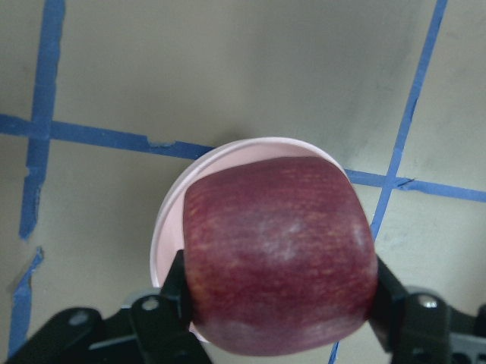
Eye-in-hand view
Vertical offset of the apple at (x=281, y=254) w.r.t. gripper axis, end-effector frame. Measure in cm.
2.1 cm up
